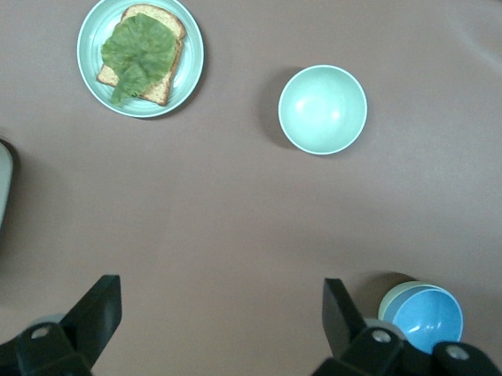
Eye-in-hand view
Does the green bowl at (323,103) have a width larger than 0.059 meters? Return a boolean. Answer: True
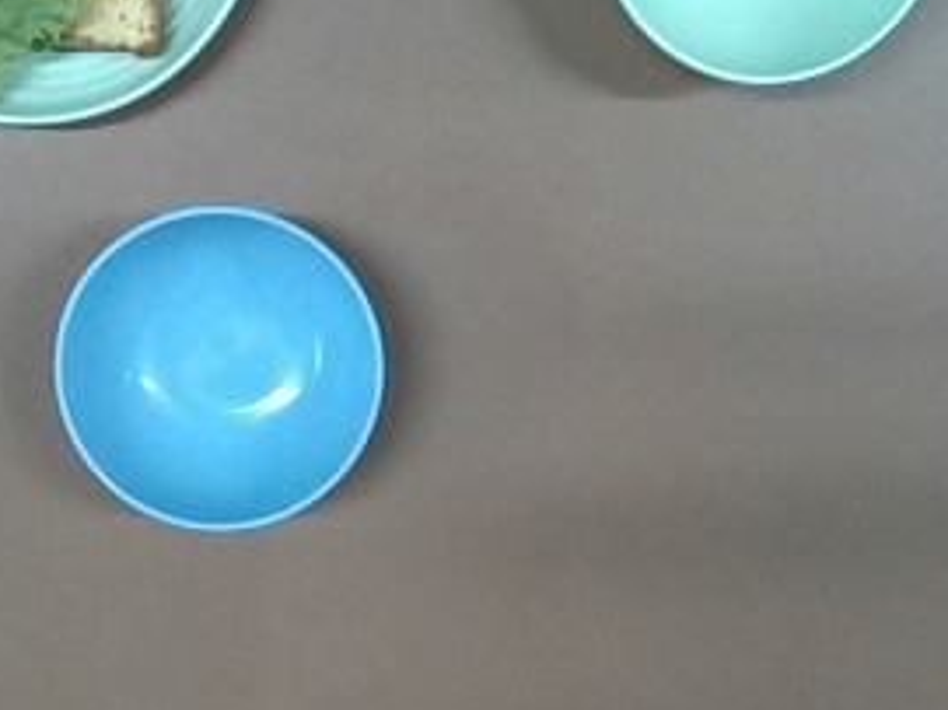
Does the blue bowl at (222,368) have a width larger than 0.07 meters? Return a boolean. Answer: True
